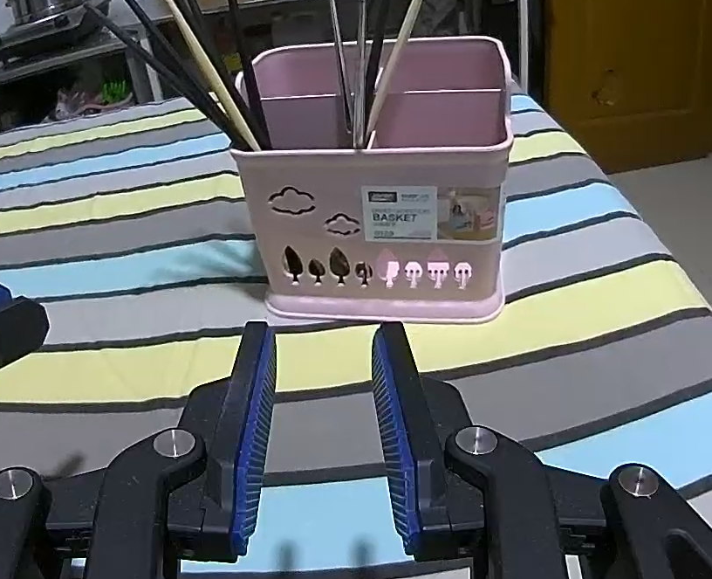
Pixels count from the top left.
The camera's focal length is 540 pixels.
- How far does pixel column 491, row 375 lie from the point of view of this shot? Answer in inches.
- Its depth is about 10.9in.
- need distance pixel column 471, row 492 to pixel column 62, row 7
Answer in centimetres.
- Best guess: 155.1cm.
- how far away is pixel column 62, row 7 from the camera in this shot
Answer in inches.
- It's roughly 45.2in from the lens.
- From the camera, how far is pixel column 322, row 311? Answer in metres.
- Roughly 0.324m from the viewpoint.
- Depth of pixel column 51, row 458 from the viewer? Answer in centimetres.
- Depth: 24.8cm.
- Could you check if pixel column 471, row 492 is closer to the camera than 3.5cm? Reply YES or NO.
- NO
